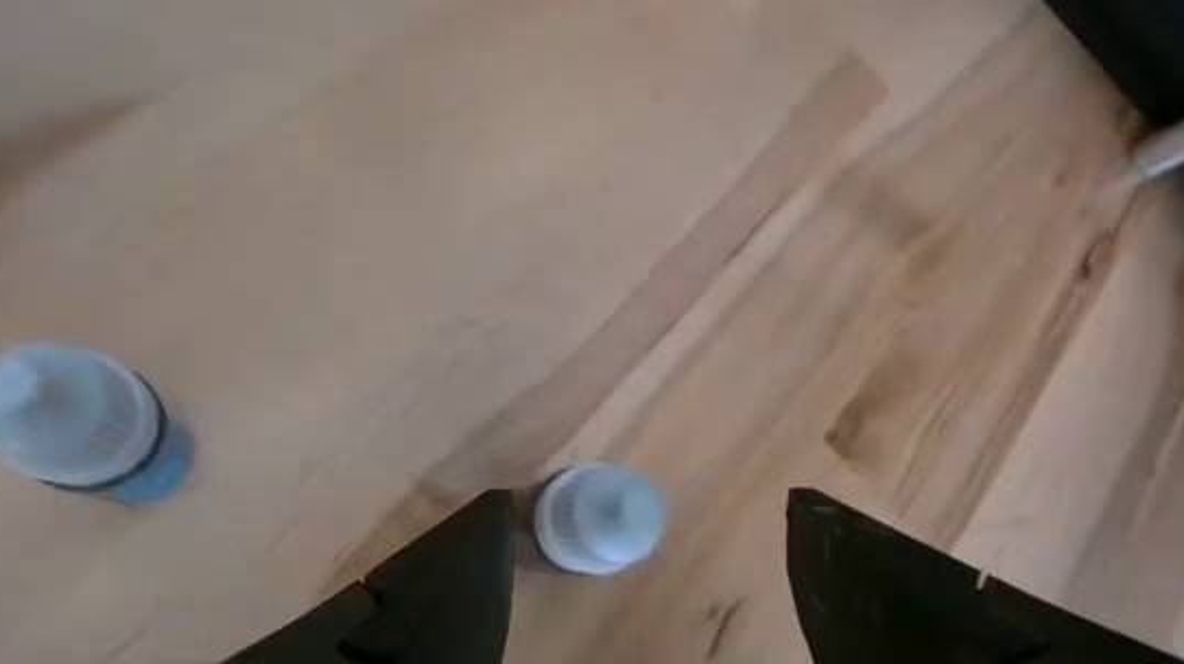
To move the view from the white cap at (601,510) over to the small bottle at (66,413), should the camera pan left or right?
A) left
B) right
A
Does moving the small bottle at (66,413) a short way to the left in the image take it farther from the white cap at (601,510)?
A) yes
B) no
A
